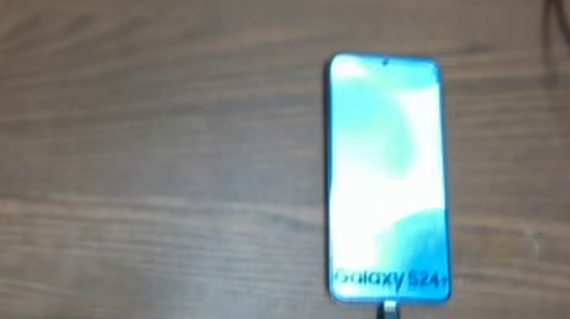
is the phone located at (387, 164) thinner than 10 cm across Yes
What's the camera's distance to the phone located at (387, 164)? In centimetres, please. About 35.1 cm
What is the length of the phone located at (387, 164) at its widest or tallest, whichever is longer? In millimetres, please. About 156 mm
